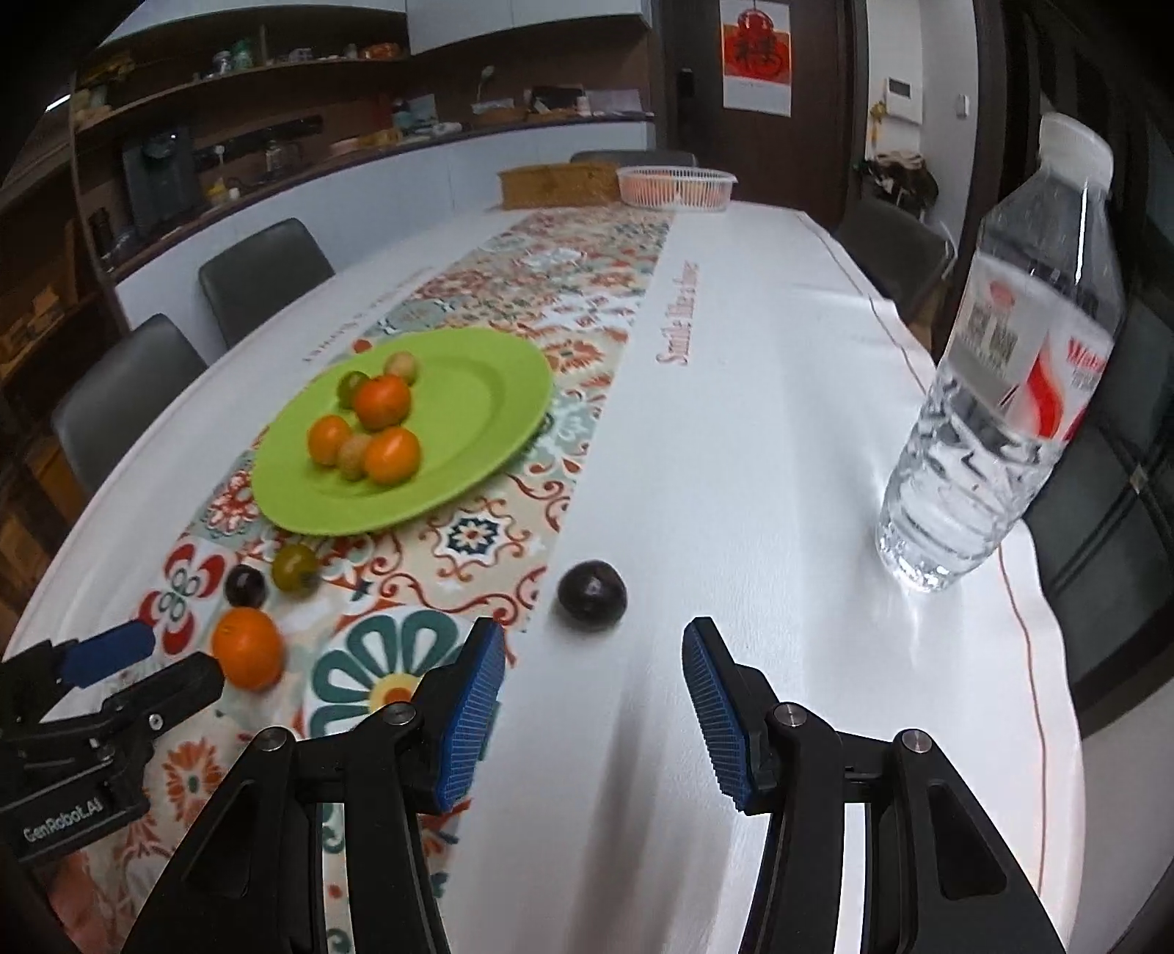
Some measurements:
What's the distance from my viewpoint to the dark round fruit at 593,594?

173mm

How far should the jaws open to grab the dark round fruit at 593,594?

25mm

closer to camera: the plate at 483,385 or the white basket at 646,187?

The plate

